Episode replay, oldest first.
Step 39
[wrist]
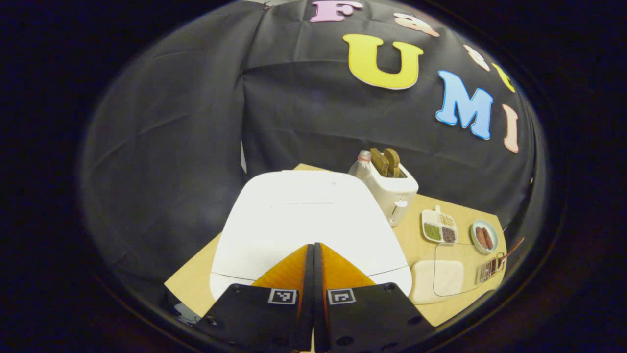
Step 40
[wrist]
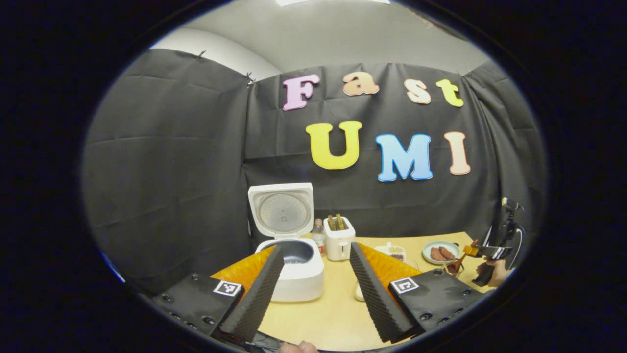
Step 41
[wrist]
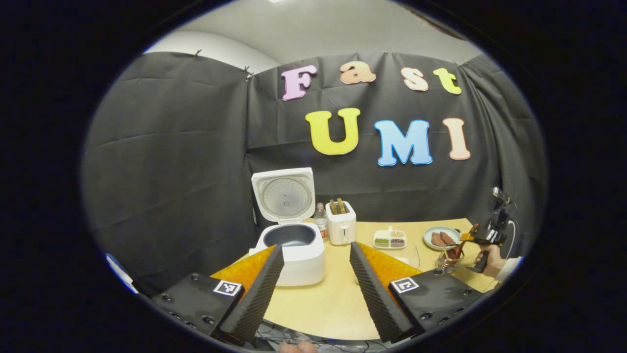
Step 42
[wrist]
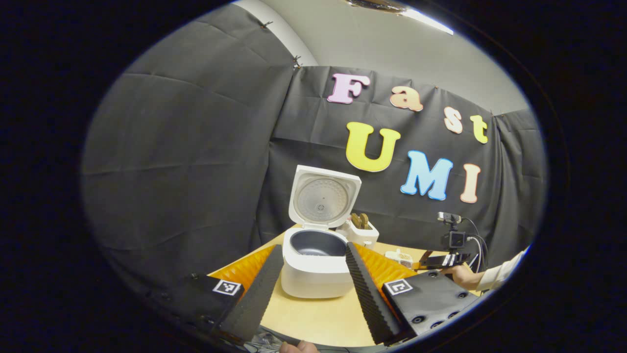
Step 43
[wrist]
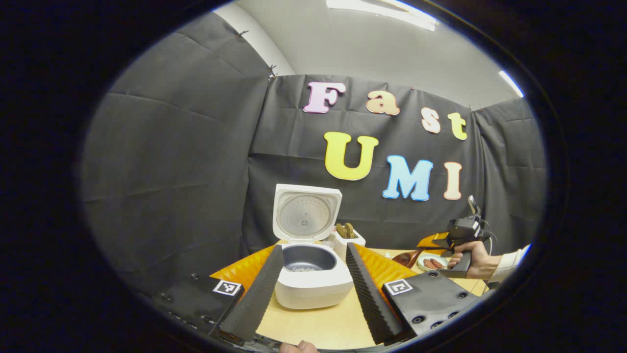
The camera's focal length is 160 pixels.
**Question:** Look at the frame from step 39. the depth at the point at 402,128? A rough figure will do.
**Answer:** 0.55 metres

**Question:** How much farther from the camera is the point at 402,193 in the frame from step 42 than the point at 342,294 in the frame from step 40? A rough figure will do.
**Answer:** 0.48 metres

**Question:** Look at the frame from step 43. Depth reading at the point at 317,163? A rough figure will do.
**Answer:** 1.03 metres

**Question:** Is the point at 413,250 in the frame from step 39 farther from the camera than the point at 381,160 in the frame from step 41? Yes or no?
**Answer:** no

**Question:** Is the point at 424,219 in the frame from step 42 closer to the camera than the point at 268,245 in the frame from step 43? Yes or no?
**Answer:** yes

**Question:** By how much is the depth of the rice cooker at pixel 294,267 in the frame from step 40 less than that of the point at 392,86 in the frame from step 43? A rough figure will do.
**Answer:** 0.57 metres

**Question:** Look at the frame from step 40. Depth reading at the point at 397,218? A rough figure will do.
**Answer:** 0.88 metres

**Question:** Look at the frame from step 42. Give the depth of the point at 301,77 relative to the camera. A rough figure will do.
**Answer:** 1.08 metres

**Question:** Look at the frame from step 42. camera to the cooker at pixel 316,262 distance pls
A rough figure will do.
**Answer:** 0.35 metres

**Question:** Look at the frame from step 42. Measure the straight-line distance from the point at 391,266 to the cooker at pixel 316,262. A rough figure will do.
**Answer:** 0.32 metres

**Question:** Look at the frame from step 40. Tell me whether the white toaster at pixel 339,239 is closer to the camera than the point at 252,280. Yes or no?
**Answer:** no

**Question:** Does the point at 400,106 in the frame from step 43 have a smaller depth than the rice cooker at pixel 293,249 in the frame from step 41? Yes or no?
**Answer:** no

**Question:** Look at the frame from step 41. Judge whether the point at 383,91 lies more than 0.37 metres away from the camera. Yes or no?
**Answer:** yes

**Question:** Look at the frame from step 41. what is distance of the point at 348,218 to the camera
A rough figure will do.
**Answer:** 0.69 metres

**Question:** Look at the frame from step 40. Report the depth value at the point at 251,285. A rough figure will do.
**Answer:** 0.07 metres

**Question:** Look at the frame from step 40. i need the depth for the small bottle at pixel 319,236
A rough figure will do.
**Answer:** 0.72 metres

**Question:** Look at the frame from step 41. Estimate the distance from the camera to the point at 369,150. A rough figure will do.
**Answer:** 0.92 metres

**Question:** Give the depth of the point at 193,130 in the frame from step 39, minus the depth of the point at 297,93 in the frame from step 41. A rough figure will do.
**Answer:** -0.52 metres

